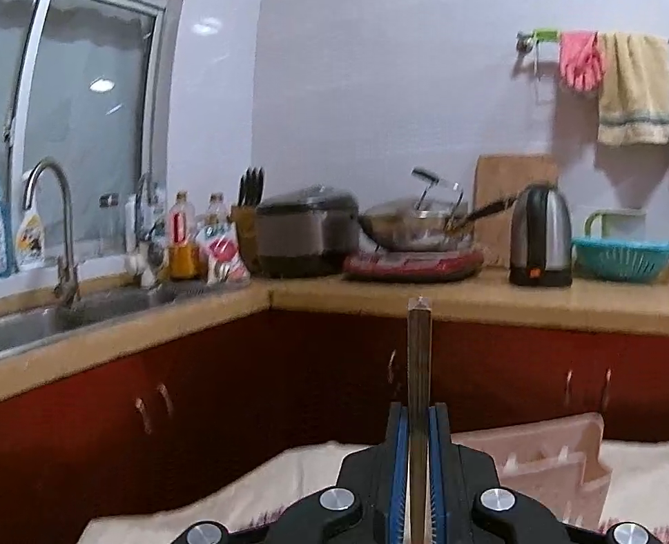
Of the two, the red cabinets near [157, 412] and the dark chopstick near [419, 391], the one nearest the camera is the dark chopstick.
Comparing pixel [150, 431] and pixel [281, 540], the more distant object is pixel [150, 431].
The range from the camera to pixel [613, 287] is 82.4 cm.
